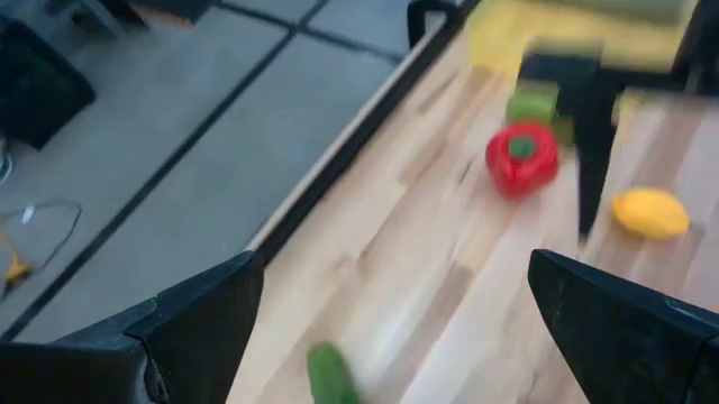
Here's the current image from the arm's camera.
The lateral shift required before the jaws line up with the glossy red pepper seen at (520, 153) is 0.16 metres right.
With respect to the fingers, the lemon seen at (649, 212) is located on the right.
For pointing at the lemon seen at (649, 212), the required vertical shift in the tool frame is down.
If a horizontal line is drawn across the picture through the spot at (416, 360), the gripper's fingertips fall above it.
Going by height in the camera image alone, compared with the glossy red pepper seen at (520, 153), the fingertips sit lower.
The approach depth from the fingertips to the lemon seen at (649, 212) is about 0.25 metres.
